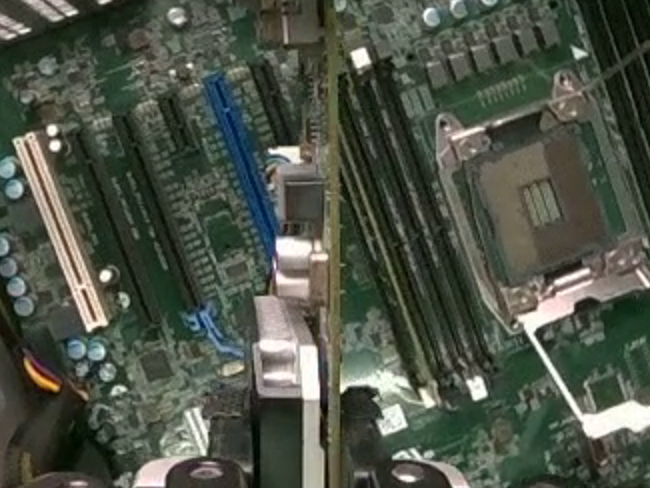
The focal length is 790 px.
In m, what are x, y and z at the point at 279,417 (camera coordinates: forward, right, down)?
(0.135, -0.008, 0.029)

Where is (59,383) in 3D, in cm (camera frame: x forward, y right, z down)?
(29.4, -10.1, 5.3)

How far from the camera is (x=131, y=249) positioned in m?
0.33

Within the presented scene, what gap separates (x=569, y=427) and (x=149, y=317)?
195 millimetres

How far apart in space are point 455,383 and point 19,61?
23.5cm

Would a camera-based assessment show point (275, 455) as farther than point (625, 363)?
No

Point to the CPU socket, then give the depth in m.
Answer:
(537, 209), 0.358 m

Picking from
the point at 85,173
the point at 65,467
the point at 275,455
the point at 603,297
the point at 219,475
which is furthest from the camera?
the point at 603,297

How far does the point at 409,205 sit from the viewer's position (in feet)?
1.14

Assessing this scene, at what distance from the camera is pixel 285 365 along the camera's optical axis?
142 millimetres

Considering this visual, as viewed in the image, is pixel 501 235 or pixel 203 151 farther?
pixel 501 235

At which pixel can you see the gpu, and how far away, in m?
[295,349], 0.144 m

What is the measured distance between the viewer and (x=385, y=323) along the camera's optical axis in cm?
35.6

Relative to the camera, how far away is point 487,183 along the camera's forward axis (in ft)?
1.15

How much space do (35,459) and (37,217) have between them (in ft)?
0.33

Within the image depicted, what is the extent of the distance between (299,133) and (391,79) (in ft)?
0.15

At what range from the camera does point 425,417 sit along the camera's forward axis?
36.4 centimetres

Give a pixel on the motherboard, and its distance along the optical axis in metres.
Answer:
[189, 187], 0.335 metres

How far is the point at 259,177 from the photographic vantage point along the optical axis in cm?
33.6

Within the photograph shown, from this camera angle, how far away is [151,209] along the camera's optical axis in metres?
0.33
